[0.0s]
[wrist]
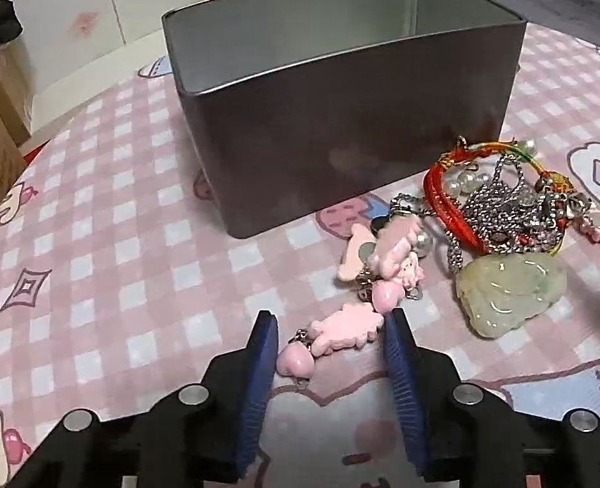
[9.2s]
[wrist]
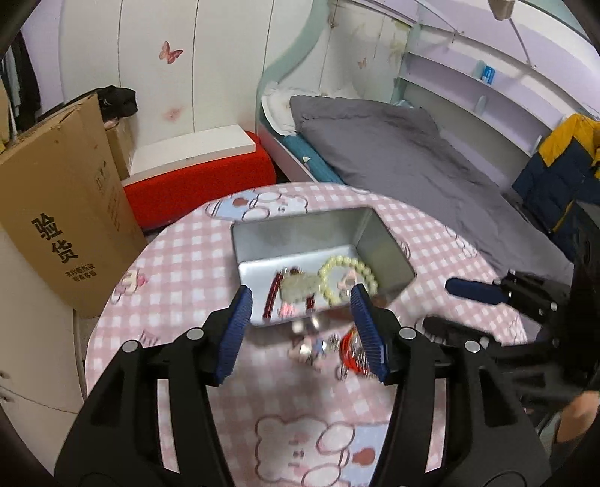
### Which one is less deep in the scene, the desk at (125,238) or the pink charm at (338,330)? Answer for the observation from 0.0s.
the pink charm

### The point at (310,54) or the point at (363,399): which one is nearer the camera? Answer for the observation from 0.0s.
the point at (363,399)

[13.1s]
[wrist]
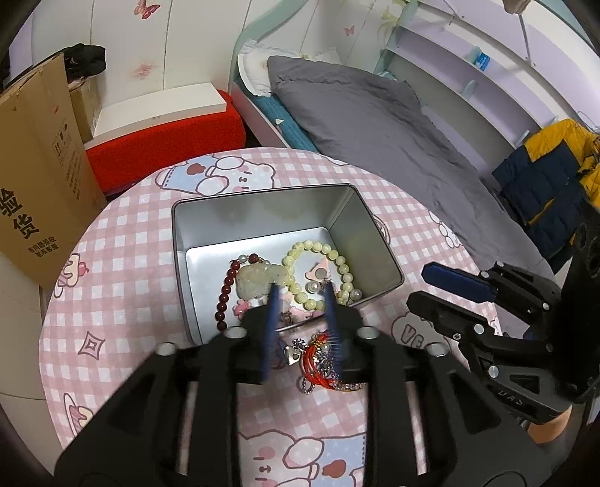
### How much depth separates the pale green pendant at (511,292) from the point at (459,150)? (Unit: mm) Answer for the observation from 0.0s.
38mm

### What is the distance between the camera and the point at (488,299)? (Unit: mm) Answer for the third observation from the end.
122mm

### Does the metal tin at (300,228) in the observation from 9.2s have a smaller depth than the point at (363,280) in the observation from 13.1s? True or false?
false

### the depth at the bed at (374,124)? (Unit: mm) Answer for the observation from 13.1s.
884mm

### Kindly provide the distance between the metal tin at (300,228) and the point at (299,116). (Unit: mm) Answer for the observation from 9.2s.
1009mm

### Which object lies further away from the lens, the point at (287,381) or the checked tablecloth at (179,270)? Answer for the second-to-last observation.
the checked tablecloth at (179,270)

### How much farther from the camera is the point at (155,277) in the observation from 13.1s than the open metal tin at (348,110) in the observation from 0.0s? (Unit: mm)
35mm

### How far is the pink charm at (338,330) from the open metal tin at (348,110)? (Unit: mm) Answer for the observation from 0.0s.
74mm

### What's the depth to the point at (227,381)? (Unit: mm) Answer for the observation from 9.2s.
159mm

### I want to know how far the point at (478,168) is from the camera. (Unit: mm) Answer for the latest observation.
1147mm

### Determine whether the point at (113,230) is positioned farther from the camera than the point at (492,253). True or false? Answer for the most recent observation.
false

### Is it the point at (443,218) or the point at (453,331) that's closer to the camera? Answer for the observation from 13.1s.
the point at (453,331)

